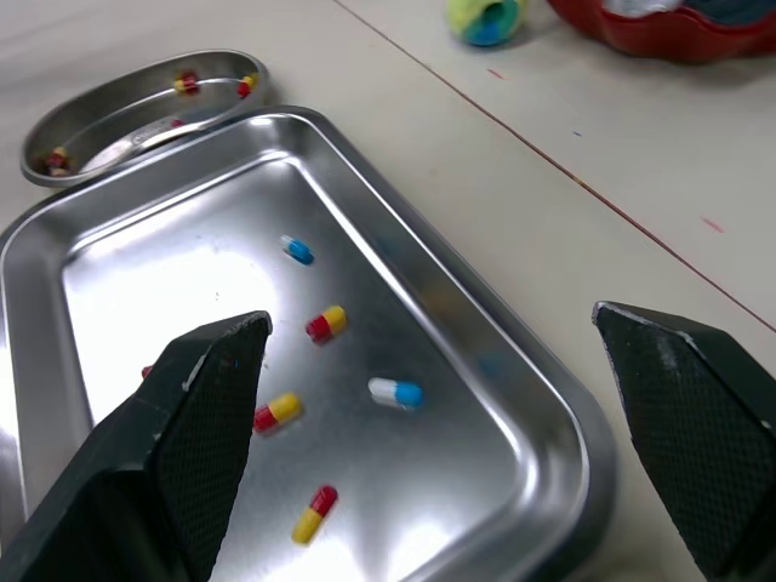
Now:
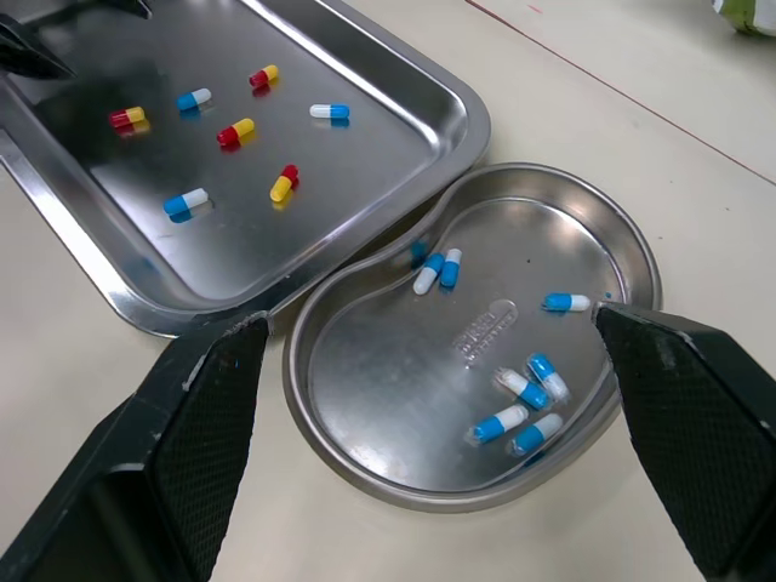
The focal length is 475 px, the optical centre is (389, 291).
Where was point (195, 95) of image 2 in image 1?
hidden
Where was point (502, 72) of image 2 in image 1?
hidden
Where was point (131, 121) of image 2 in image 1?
hidden
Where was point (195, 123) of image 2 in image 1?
hidden
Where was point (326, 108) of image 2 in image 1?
[389, 387]
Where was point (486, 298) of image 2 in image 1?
out of view
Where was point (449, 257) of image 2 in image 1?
out of view
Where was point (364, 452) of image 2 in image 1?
out of view
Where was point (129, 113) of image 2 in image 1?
hidden
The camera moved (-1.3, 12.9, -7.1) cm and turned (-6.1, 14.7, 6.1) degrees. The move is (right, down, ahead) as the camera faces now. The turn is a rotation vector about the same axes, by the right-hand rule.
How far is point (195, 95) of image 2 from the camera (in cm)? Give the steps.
Same point in image 1: hidden, so can't triangulate
Depth by eye ~ 27.5 cm
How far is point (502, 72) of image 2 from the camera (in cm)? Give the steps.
Same point in image 1: hidden, so can't triangulate
Depth by eye ~ 29.9 cm
